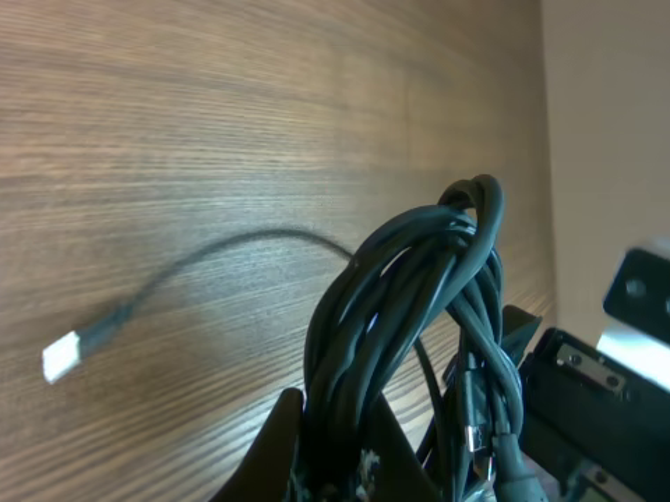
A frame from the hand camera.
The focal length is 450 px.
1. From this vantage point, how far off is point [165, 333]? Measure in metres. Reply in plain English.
In this image, the depth of point [165, 333] is roughly 0.260m.
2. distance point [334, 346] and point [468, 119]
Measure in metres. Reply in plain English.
The vector from point [334, 346] to point [468, 119] has a length of 0.524m.
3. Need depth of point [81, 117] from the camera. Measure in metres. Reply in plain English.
The distance between the lens and point [81, 117] is 0.228m.
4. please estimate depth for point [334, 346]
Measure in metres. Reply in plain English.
From where the picture was taken, point [334, 346] is about 0.091m away.
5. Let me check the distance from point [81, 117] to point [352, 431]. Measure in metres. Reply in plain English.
The estimated distance from point [352, 431] to point [81, 117] is 0.220m.
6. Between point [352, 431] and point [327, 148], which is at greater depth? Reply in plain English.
Between point [352, 431] and point [327, 148], the one lying at greater depth is point [327, 148].
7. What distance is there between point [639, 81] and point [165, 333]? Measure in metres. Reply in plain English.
Point [639, 81] and point [165, 333] sit about 0.797m from each other.
